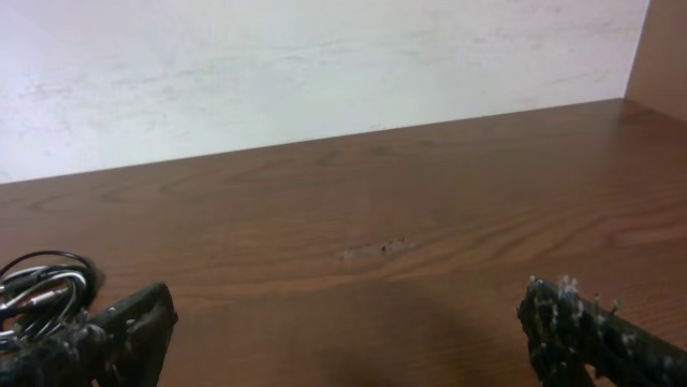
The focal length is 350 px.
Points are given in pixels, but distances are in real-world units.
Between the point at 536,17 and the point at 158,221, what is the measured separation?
63.7cm

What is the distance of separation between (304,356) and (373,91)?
17.41 inches

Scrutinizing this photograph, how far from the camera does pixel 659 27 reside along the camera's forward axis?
53.7cm

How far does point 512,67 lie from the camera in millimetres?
583

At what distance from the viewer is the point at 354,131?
620 millimetres

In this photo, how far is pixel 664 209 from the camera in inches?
13.87

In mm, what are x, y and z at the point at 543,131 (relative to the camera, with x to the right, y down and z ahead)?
(312, -92, 531)

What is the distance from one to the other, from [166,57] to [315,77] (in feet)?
0.751

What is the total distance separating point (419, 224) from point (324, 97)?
302mm

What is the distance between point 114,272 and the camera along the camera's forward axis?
0.377 m

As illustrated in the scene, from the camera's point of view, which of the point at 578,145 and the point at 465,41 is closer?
the point at 578,145

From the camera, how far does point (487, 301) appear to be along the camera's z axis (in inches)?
11.27

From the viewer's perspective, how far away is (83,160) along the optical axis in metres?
0.606

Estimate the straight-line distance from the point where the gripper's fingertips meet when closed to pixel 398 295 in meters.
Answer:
0.223

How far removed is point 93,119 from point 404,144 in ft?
1.676

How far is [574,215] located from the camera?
361 mm

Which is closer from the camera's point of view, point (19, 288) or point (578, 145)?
point (19, 288)

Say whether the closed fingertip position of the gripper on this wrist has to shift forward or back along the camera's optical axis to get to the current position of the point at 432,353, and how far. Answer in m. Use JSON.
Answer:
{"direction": "forward", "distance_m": 0.161}

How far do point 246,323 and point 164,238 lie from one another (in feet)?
0.614

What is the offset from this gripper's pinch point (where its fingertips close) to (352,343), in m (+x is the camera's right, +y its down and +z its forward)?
(0.010, 0.083, 0.176)

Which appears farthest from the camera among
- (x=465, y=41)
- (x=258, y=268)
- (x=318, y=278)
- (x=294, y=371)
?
(x=465, y=41)

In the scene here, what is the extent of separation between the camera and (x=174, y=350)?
284mm

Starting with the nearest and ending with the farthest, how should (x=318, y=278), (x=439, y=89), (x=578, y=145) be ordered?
(x=318, y=278), (x=578, y=145), (x=439, y=89)

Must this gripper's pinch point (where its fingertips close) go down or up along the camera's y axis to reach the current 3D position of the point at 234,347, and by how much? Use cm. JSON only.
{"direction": "down", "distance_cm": 9.1}

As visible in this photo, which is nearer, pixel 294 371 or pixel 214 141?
pixel 294 371

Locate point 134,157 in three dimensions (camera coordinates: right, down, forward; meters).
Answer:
(-0.363, -0.061, 0.612)

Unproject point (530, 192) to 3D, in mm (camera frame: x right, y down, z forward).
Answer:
(223, 1, 405)
